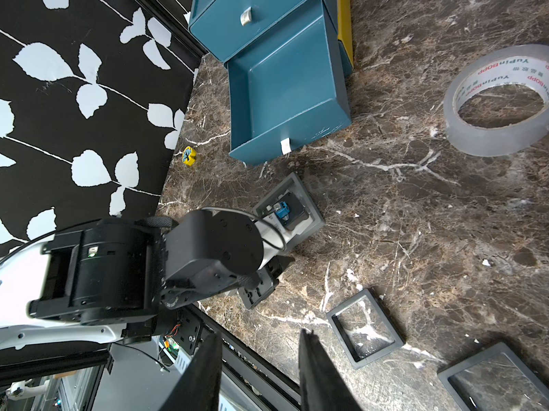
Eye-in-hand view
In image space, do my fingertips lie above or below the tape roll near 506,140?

below

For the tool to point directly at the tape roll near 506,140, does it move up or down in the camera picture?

up

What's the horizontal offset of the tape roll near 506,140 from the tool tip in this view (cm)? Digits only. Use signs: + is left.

-25.9

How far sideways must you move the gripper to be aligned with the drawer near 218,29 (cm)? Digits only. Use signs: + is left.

6.4

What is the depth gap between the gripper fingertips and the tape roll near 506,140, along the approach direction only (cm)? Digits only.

18.6

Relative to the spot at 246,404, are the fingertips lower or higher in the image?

higher

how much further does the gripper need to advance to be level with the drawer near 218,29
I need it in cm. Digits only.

37.1

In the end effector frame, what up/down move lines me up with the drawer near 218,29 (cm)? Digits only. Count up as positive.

16.4

